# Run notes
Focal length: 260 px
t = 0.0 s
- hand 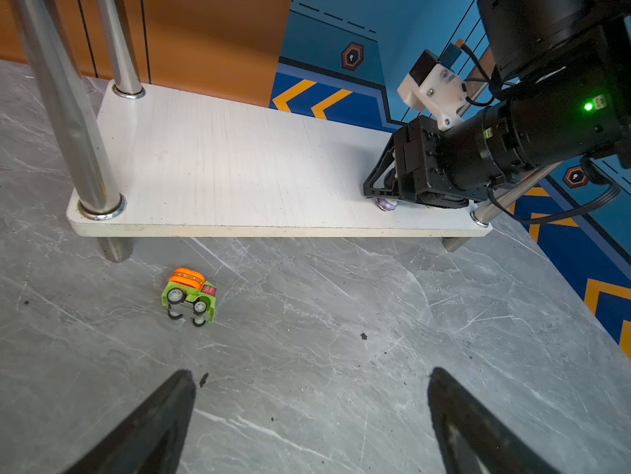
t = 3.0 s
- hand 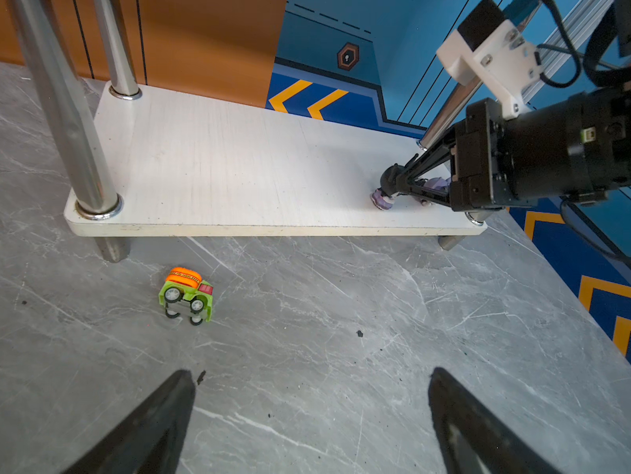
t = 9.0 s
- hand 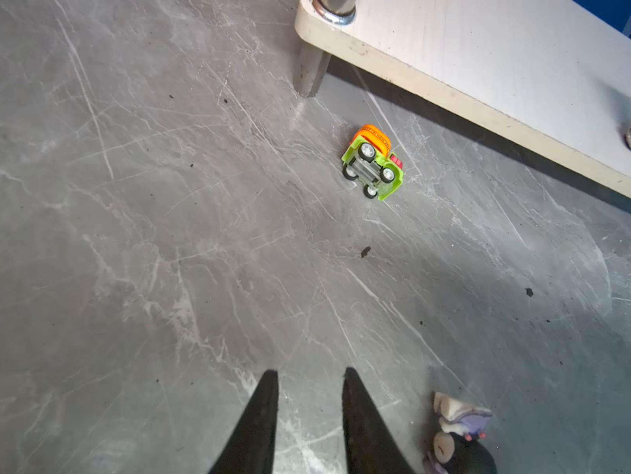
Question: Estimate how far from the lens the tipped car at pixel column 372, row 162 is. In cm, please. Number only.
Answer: 19.7

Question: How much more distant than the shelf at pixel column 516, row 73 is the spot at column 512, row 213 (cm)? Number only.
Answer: 5.5

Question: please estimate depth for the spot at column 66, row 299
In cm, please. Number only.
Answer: 14.2

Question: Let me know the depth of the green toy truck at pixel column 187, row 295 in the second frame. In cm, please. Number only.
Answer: 23.3

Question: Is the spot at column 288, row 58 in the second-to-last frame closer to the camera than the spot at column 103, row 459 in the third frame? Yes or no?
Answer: no

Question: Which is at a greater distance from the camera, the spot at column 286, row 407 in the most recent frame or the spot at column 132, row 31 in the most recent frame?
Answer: spot at column 132, row 31 in the most recent frame

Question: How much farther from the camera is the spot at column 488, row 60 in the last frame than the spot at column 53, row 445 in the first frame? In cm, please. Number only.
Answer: 3.2

